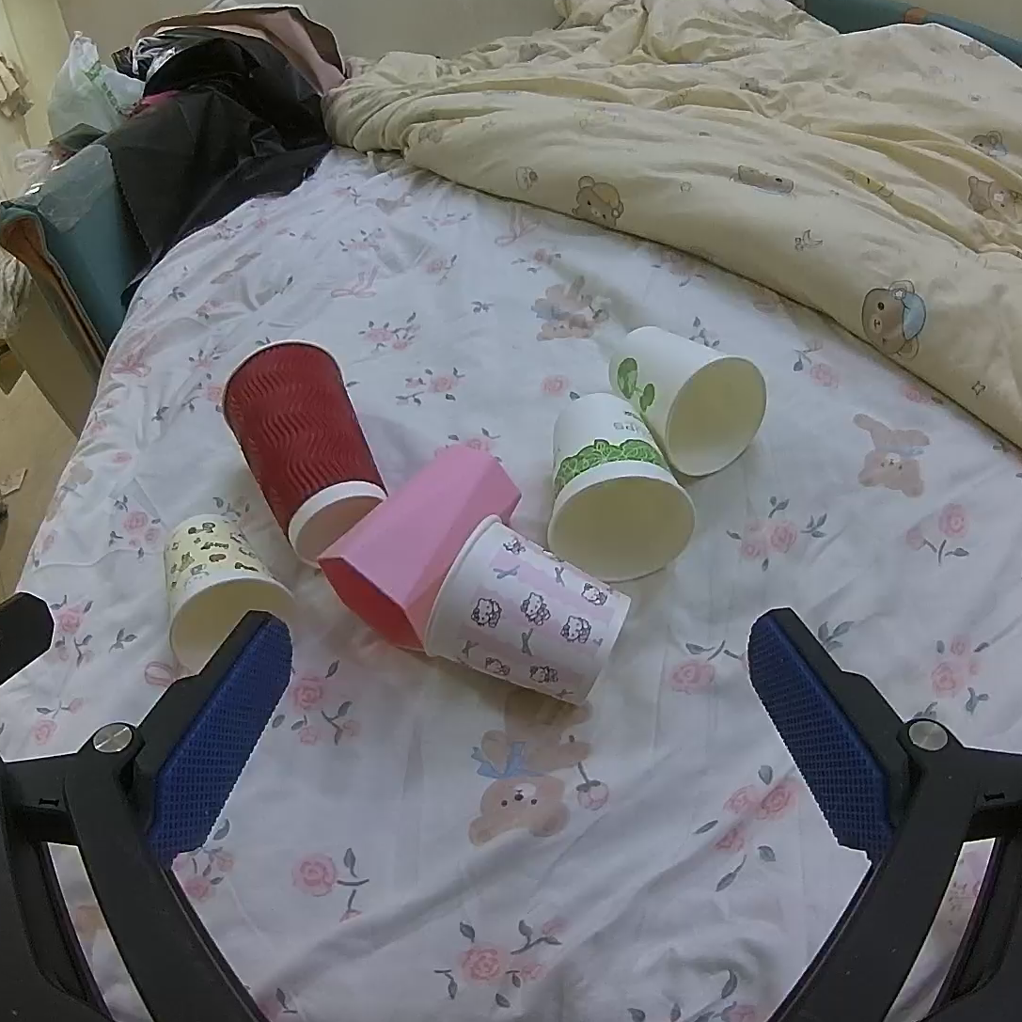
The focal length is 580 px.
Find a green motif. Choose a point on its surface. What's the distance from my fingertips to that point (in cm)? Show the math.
Where the fingertips would meet: pixel (523, 613), depth ≈ 12.9 cm
Green motif: pixel (634, 449), depth ≈ 27.0 cm
Ahead = object depth − fingertip depth = 27.0 − 12.9 = 14.1 cm
Right of the fingertips ≈ 5.3 cm
Down from the fingertips ≈ -3.8 cm
Total distance = √(ahead² + right² + down²) = √(14.1² + 5.3² + (-3.8)²) = 15.5 cm
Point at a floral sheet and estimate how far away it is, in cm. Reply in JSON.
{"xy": [378, 887], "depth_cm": 19.2}
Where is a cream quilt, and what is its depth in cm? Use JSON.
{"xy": [889, 178], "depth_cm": 42.8}
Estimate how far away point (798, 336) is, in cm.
37.2
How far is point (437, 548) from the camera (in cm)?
25.8
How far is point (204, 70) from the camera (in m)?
0.853
